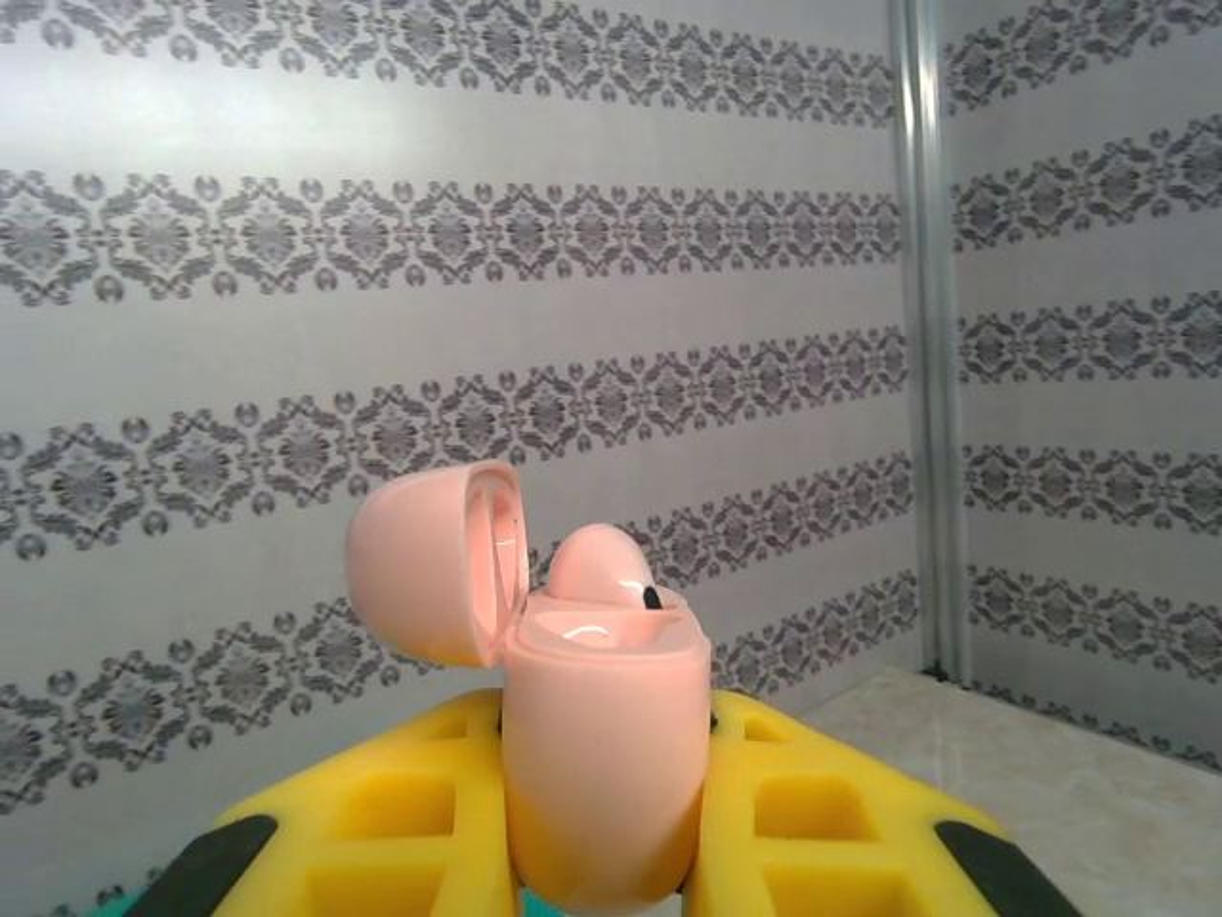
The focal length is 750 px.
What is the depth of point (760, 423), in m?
0.698
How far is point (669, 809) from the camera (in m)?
0.071
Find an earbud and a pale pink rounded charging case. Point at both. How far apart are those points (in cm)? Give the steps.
Earbud: at (600, 568), depth ≈ 8.8 cm
Pale pink rounded charging case: at (604, 715), depth ≈ 6.6 cm
Gap across the image ≈ 1.0 cm
Depth gap = 8.8 - 6.6 = 2.2 cm
Distance = sqrt(gap across the image^2 + depth gap^2) = sqrt(1.0^2 + 2.2^2) = 2.4 cm
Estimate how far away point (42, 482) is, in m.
0.408
